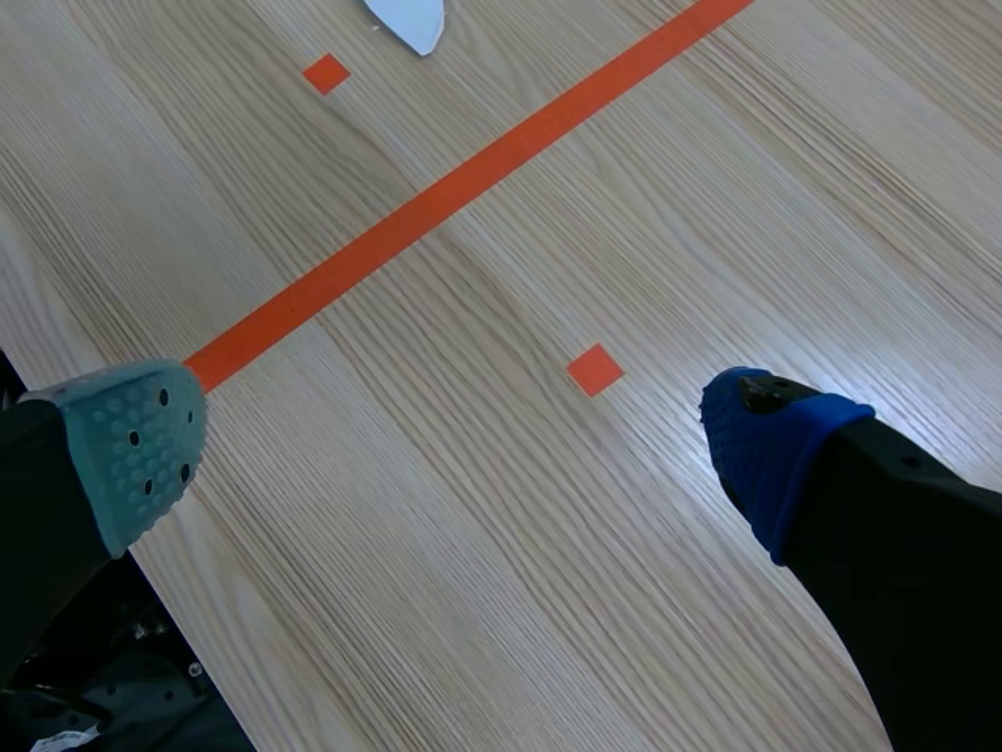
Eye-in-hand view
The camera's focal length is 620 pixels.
The width of the red square at (x=592, y=368) is 0.8 inches.
The red square at (x=592, y=368) sits 11.2 inches from the camera.
